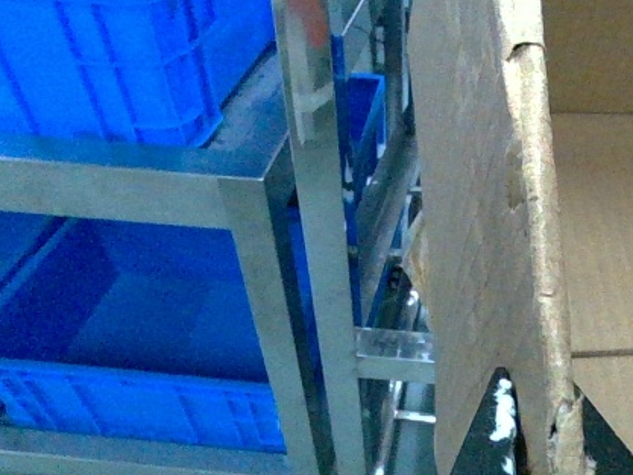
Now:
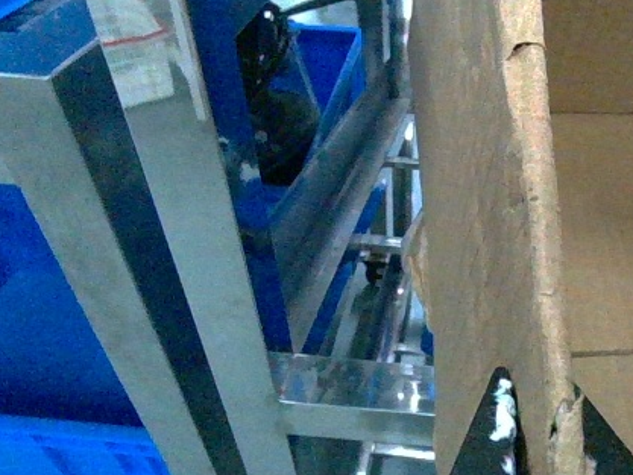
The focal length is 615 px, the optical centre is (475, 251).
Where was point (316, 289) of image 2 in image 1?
[369, 287]
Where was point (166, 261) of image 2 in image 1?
[294, 269]
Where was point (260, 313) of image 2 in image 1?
[350, 300]
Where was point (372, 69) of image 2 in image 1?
[394, 110]
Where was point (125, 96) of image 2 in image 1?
[299, 186]
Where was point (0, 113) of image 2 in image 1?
[234, 194]
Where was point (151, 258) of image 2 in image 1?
[288, 268]
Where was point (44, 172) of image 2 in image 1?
[248, 222]
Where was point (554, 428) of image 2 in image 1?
on the gripper
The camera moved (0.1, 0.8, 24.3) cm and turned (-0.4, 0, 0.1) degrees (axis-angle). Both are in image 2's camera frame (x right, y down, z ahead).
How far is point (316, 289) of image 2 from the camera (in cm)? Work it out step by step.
Same point in image 1: (369, 287)
Lens distortion: small
Corrected for the turn = (369, 287) rotated by (0.4, 0, -0.1) degrees = (369, 283)
Parallax in x = 369 - 316 = 53 px
Pixels from centre = 369 - 475 = -106 px
Depth = (focal length * move right - pixels from centre * move ahead) / parallax = (615 * 0.1 - (-106) * 24.3) / 53 = (61.5 - (-2575.8)) / 53 = 2637.3 / 53 = 49.8 cm
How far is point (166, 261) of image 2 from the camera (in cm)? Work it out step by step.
Same point in image 1: (294, 269)
Lens distortion: small
Corrected for the turn = (294, 269) rotated by (0.4, 0, -0.1) degrees = (294, 265)
Parallax in x = 294 - 166 = 128 px
Pixels from centre = 294 - 475 = -181 px
Depth = (focal length * move right - pixels from centre * move ahead) / parallax = (615 * 0.1 - (-181) * 24.3) / 128 = (61.5 - (-4398.3)) / 128 = 4459.8 / 128 = 34.8 cm
